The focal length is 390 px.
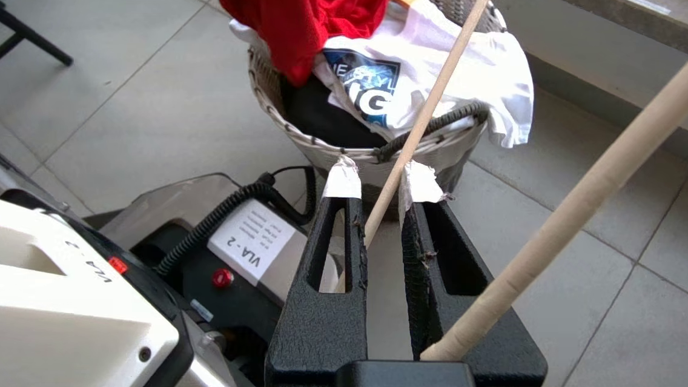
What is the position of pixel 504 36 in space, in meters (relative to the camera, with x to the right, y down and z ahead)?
(0.206, -0.202, 0.498)

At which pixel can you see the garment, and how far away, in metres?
(297, 11), 0.445 metres

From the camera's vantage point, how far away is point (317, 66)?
0.57m

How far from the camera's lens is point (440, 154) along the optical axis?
0.51 meters

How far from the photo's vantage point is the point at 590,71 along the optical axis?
2.460 feet

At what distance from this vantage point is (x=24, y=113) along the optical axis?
1.08m

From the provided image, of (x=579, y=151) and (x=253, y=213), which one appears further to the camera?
(x=579, y=151)

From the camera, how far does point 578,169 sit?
799mm

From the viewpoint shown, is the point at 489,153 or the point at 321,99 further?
the point at 489,153

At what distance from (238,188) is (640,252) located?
742mm

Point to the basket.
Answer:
(333, 150)

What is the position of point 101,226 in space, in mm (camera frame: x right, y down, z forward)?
(-403, 55, 652)

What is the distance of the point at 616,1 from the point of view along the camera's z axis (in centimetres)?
60.2

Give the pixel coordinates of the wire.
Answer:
(289, 203)

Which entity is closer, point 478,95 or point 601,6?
point 478,95

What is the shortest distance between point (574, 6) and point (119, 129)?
104.8 cm

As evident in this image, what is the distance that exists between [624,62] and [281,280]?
703 millimetres

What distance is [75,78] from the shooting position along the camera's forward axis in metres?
1.09

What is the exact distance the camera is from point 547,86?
85.5 cm

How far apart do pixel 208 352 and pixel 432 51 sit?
44.5cm
